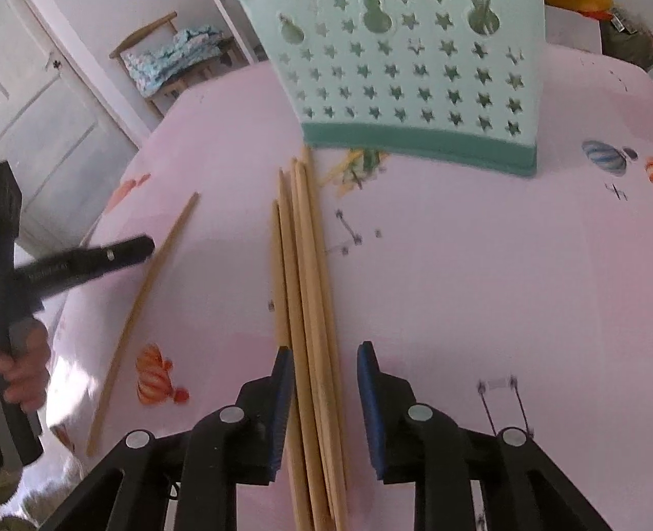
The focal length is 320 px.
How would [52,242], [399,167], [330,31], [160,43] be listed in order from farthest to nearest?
[52,242], [160,43], [399,167], [330,31]

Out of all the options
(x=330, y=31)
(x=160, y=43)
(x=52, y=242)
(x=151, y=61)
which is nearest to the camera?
(x=330, y=31)

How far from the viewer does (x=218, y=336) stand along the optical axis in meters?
0.175

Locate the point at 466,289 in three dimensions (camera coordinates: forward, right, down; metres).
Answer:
(0.146, 0.069, 0.011)

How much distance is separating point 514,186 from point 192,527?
0.218 meters

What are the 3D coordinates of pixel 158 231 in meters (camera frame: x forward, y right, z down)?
(0.257, -0.151, -0.032)

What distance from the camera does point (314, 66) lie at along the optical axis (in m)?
0.181

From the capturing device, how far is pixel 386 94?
0.178 meters

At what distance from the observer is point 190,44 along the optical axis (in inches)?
38.51

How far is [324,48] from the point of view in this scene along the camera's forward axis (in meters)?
0.165

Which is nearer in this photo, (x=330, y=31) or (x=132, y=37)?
(x=330, y=31)

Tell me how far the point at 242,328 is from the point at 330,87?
0.167 m

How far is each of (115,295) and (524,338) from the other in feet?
0.973

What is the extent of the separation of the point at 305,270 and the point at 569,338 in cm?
14.4

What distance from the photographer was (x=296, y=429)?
0.129 m

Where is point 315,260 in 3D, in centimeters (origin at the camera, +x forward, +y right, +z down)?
(18.0, -0.6, -0.3)

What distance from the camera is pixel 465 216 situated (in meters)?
0.169

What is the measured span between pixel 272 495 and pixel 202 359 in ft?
0.289

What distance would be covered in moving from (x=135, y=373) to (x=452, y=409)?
194mm

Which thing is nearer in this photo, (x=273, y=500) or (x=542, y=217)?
(x=273, y=500)

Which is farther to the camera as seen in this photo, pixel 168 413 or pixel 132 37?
pixel 132 37

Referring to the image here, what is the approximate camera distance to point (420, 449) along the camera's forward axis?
67 millimetres

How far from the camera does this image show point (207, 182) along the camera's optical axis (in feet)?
0.897
